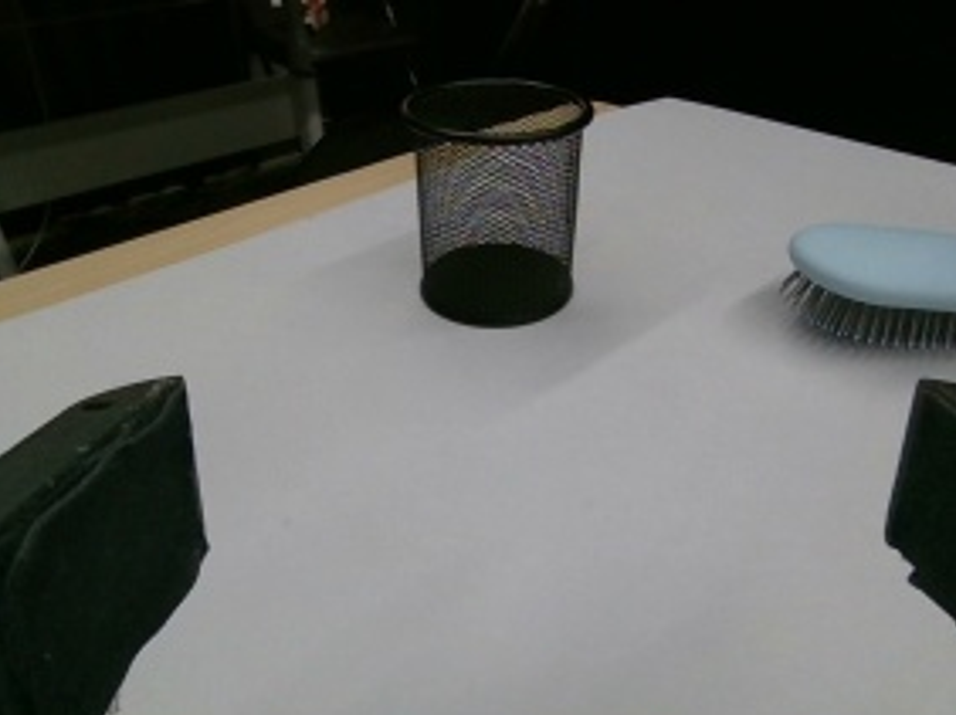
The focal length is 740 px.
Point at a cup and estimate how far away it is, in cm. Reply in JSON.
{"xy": [493, 201], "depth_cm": 33.5}
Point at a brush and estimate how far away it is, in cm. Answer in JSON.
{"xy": [910, 286], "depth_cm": 34.1}
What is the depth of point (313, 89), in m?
1.76
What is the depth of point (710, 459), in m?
0.30
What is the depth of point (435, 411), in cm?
32.5
